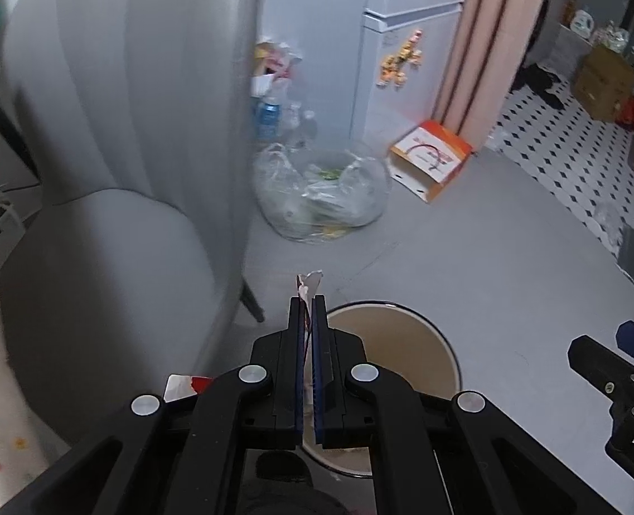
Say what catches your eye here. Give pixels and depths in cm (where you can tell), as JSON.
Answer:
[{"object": "white paper wrapper", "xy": [308, 283]}, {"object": "grey padded chair", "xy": [126, 131], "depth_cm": 43.0}, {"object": "bin", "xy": [418, 321], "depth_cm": 46.3}]

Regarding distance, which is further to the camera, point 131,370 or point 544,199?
point 544,199

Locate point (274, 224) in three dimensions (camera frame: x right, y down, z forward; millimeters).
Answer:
(-120, -94, 967)

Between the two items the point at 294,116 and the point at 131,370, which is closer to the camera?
the point at 131,370

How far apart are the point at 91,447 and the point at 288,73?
3.454 feet

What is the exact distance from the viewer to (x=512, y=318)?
35.84 inches

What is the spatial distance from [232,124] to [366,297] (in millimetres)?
726

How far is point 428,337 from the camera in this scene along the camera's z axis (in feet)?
1.534

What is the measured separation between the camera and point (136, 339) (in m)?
0.402

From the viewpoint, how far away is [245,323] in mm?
871

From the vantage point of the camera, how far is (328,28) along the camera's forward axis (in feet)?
2.405

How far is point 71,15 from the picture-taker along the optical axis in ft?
0.966

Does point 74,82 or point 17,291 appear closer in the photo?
point 74,82

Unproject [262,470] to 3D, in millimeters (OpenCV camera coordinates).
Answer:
(-116, 492, 672)

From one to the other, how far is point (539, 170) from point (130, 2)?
1.542m

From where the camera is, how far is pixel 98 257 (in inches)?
17.80

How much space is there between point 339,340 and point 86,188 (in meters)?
0.594

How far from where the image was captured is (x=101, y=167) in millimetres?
487
